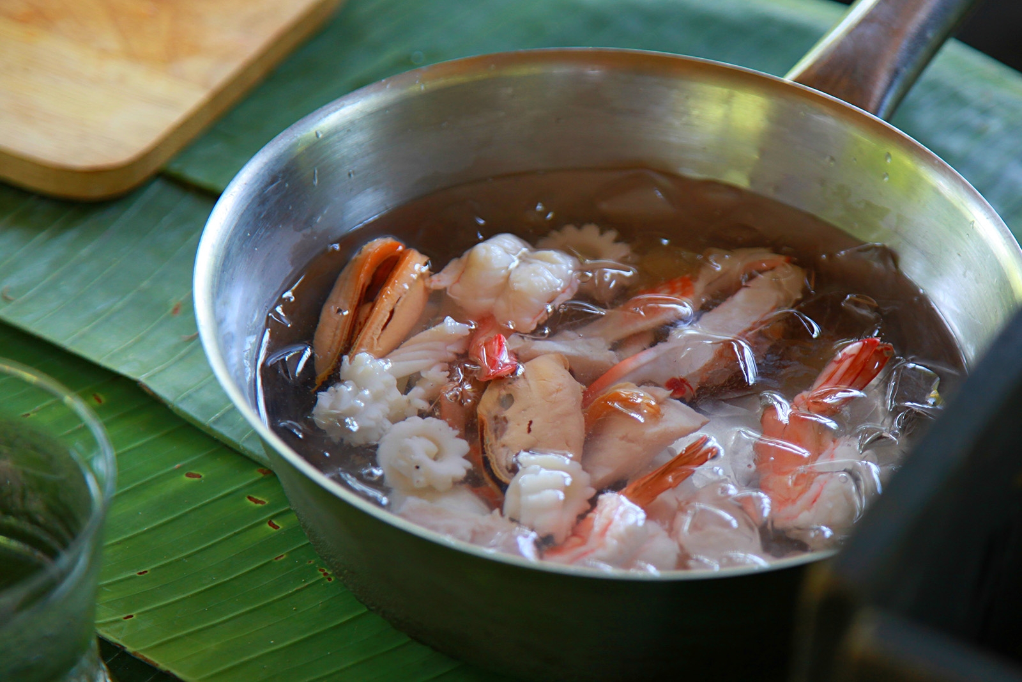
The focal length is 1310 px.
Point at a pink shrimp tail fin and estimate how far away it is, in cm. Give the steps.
Pixel: (671, 472)
Edges: (630, 499), (715, 444)
Size in the image = sqrt((715 - 630)^2 + (499 - 444)^2) = 101 px
Actual size: about 2.3 cm
Depth = focal length * actual size / size in the image = 1310 * 2.3 / 101 = 29.8 cm
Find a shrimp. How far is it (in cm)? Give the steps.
Pixel: (648, 314)
Edges: (526, 359), (785, 257)
Size in the image = sqrt((785 - 526)^2 + (359 - 257)^2) = 278 px
Actual size: about 7.3 cm
Depth = focal length * actual size / size in the image = 1310 * 7.3 / 278 = 34.4 cm
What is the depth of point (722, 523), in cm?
28.6
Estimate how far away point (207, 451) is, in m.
0.36
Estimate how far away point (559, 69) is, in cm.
36.6
